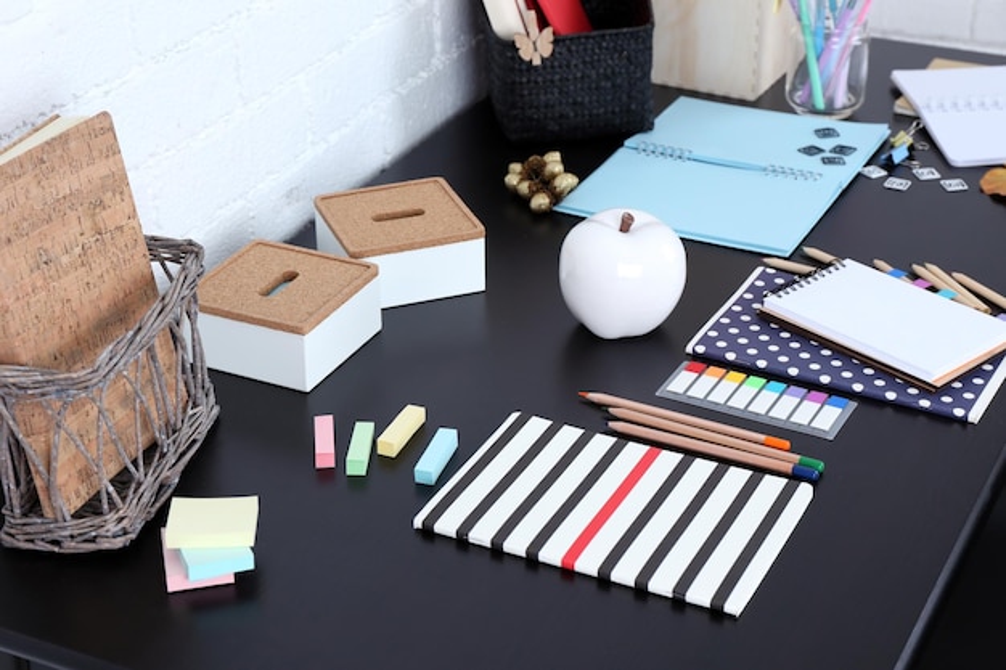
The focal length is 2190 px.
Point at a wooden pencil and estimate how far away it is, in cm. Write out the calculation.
Location: (714, 437)
Opposite edges: (608, 408), (823, 466)
Apparent span = √((823 − 608)² + (466 − 408)²) = 223 px
Actual span ≈ 15.9 cm
Depth = focal length × actual span ÷ apparent span = 2190 × 15.9 ÷ 223 = 156.1 cm
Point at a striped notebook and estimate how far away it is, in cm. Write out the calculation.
Location: (619, 511)
Opposite edges: (449, 482), (786, 537)
Apparent span = √((786 − 449)² + (537 − 482)²) = 341 px
Actual span ≈ 22.9 cm
Depth = focal length × actual span ÷ apparent span = 2190 × 22.9 ÷ 341 = 147.1 cm
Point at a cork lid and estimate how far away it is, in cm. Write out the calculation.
Location: (282, 286)
Opposite edges: (200, 291), (376, 275)
Apparent span = √((376 − 200)² + (291 − 275)²) = 177 px
Actual span ≈ 13.3 cm
Depth = focal length × actual span ÷ apparent span = 2190 × 13.3 ÷ 177 = 164.6 cm
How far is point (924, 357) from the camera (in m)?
1.608
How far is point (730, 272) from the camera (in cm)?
178.3
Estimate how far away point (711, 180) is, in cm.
194.4
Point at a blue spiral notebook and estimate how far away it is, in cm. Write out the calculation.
Location: (732, 174)
Opposite edges: (558, 206), (866, 161)
Apparent span = √((866 − 558)² + (206 − 161)²) = 311 px
Actual span ≈ 27.9 cm
Depth = focal length × actual span ÷ apparent span = 2190 × 27.9 ÷ 311 = 196.5 cm
